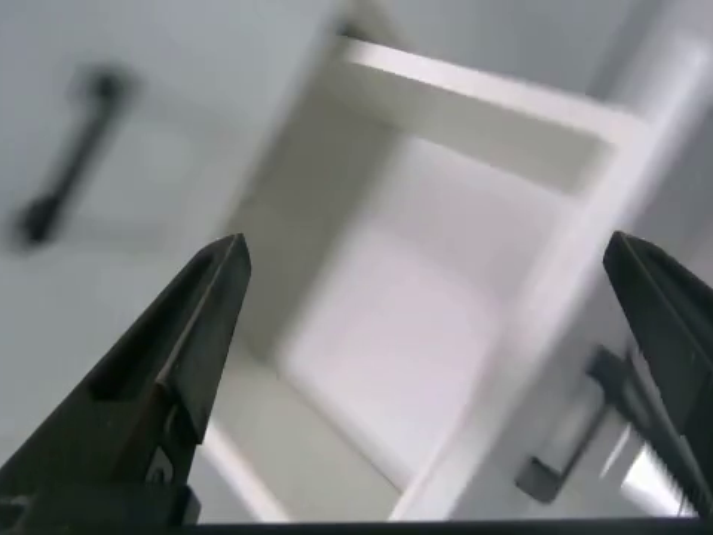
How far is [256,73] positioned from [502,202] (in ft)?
0.777

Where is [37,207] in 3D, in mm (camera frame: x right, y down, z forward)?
(-171, -32, 270)

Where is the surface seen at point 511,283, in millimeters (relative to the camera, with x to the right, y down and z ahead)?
(131, 13, 407)

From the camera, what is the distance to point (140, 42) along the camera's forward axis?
0.861 feet

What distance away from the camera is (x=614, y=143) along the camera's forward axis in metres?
0.233

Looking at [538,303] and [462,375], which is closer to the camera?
[538,303]

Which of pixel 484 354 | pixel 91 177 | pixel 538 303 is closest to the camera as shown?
pixel 538 303

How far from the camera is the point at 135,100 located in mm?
274

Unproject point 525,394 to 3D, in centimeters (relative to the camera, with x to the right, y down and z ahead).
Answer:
(7.9, 6.0, 22.5)

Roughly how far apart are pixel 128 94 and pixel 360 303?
28.1 centimetres

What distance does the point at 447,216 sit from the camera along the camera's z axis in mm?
460

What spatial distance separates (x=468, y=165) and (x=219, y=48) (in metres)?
0.254

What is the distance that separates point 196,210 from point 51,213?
8.2 cm

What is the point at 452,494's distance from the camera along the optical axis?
0.732ft

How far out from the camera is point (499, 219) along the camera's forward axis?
0.430m

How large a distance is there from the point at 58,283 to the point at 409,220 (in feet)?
0.981

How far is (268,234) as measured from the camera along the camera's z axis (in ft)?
1.894

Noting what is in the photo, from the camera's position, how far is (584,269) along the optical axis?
22.6 centimetres

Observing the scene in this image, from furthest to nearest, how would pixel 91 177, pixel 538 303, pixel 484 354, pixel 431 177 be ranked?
pixel 431 177
pixel 484 354
pixel 91 177
pixel 538 303

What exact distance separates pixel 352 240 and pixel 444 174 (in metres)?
0.117

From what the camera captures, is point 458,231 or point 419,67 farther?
point 458,231

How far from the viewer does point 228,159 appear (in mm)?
327

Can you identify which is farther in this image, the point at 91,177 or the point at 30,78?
the point at 91,177
